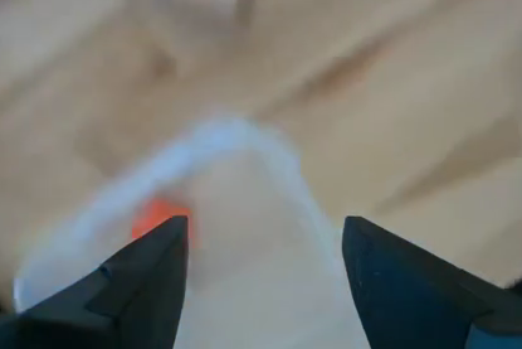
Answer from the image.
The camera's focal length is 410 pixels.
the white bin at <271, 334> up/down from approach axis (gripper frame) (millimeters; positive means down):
165
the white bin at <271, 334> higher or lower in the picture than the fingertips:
lower
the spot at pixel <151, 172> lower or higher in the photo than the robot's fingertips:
higher
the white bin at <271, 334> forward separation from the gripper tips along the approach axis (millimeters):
145
